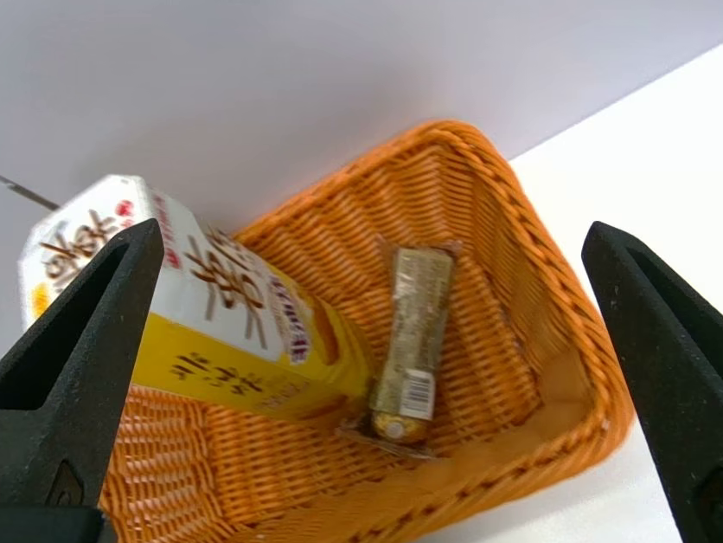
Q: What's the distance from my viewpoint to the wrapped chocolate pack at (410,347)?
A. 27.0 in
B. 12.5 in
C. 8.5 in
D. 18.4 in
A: B. 12.5 in
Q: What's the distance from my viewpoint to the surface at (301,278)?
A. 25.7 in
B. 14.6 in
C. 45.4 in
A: B. 14.6 in
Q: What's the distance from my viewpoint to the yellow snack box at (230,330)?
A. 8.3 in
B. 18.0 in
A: A. 8.3 in
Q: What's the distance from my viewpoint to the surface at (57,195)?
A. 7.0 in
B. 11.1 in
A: B. 11.1 in
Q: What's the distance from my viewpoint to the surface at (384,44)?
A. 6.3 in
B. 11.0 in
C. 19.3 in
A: B. 11.0 in
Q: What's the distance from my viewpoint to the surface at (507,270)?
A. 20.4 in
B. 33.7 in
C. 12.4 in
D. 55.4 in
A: C. 12.4 in
